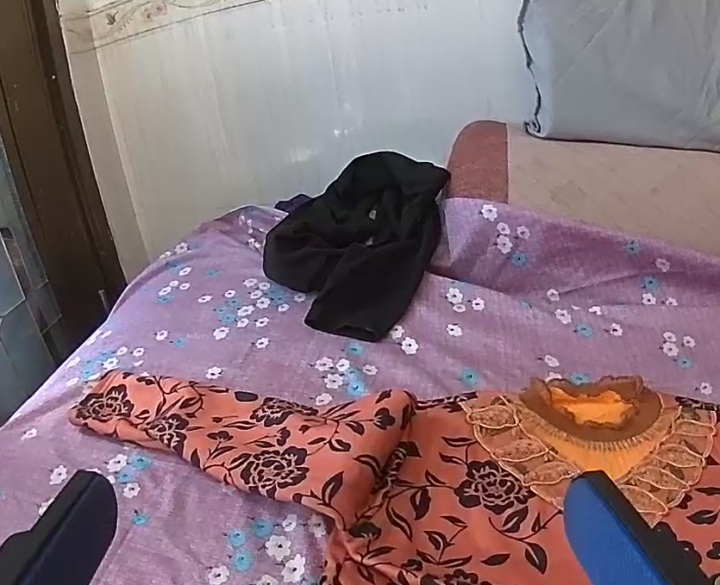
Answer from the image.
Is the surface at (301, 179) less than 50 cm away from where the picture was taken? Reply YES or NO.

NO.

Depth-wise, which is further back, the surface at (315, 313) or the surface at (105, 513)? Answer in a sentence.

My answer is the surface at (315, 313).

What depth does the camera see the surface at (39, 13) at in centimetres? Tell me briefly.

About 91.4 cm.

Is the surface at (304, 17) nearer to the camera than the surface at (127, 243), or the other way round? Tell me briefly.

the surface at (304, 17)

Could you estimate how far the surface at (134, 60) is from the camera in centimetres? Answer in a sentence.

The depth is 108.4 cm.

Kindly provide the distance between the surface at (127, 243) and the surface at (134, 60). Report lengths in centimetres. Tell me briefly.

Around 47.4 cm.

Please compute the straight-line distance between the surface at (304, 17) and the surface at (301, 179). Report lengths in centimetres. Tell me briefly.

Roughly 35.6 cm.

